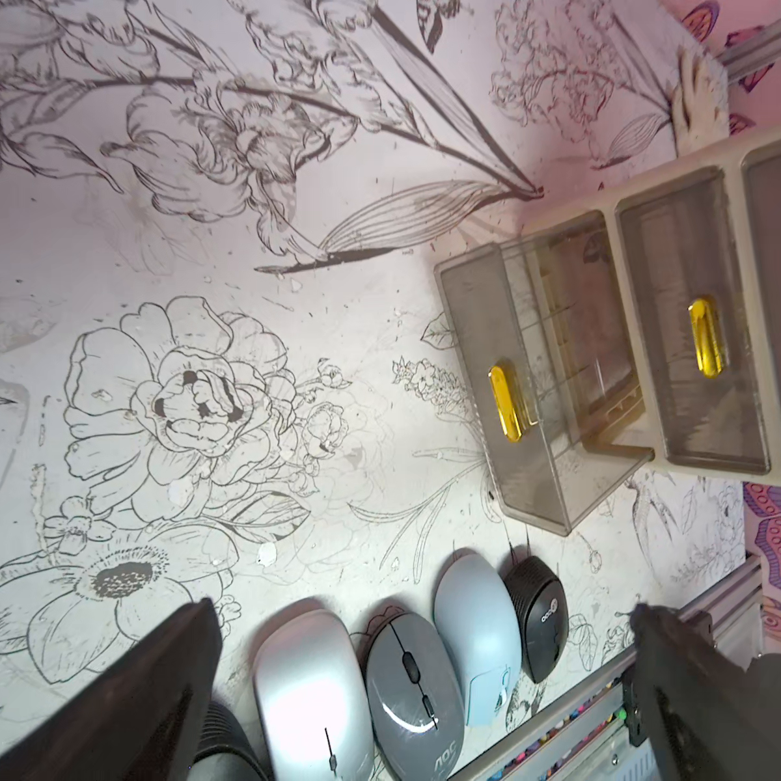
- closest to end effector among the gold handle at (705, 323) and the yellow handle at (506, 388): The yellow handle.
